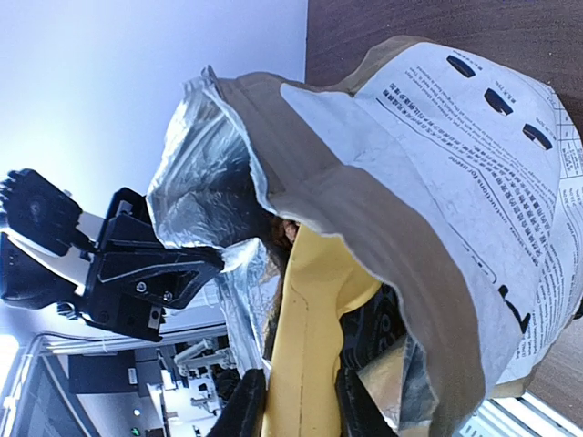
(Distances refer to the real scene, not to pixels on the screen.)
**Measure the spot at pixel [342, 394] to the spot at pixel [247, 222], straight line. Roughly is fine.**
Close to 10 cm.

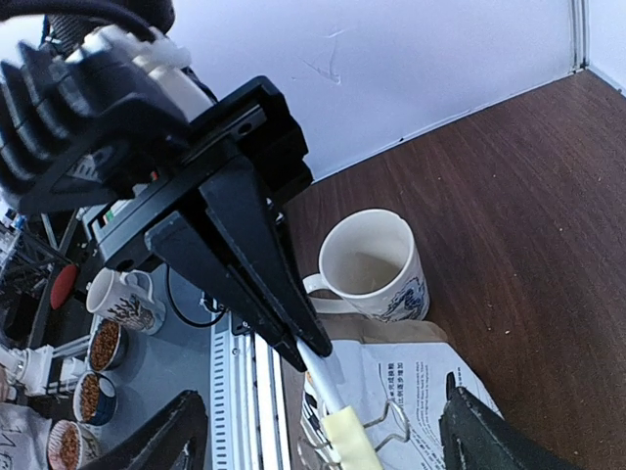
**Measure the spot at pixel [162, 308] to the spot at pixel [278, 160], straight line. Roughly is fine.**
Close to 56 cm.

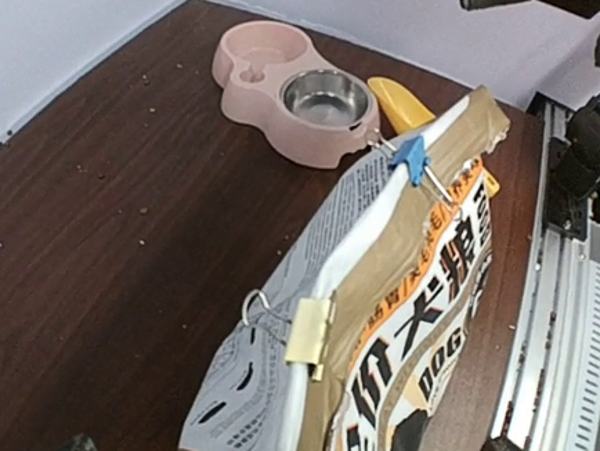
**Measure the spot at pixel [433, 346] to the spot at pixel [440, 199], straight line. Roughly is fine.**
Close to 10 cm.

